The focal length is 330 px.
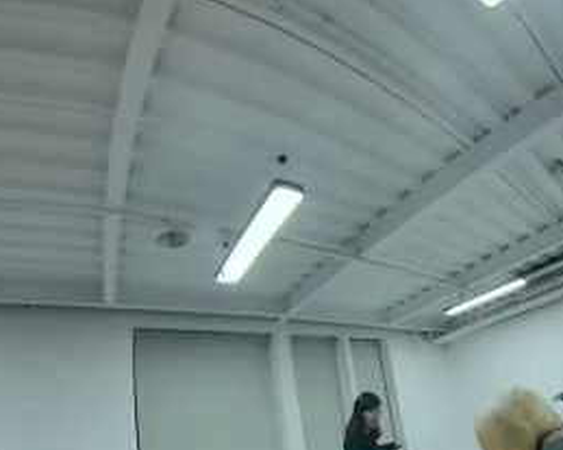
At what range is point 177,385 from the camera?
10.188ft

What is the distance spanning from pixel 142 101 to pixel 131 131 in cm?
16.8

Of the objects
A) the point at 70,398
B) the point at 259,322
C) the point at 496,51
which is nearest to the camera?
the point at 496,51

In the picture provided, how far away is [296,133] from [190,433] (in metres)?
2.87

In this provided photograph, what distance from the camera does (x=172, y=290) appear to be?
3.35m

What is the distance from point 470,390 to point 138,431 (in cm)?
454.9

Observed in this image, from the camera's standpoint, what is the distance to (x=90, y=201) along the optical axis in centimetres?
217.8

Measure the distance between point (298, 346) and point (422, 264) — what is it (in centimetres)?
185.9

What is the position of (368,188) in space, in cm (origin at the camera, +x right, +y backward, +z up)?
(61.3, -239.0, 28.5)

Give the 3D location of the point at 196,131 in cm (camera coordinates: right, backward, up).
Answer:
(-46.6, -191.9, 52.0)

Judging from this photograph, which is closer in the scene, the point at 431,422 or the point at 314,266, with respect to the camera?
the point at 314,266

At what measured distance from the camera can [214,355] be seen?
136.80 inches

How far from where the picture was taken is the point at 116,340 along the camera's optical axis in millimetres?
3068

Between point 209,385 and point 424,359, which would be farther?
point 424,359

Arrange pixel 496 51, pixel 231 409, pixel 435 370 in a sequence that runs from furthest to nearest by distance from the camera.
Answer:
pixel 435 370
pixel 231 409
pixel 496 51

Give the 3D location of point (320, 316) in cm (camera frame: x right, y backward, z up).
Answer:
(46.5, -395.8, -111.6)

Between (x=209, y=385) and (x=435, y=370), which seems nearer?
(x=209, y=385)

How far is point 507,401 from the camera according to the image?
157 mm

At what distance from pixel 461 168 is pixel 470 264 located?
1.82 metres

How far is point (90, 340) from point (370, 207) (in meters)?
2.83

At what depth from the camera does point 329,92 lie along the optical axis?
176.5 cm

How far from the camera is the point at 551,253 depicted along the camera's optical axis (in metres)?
3.14

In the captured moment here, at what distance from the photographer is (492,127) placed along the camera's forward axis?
1.87m
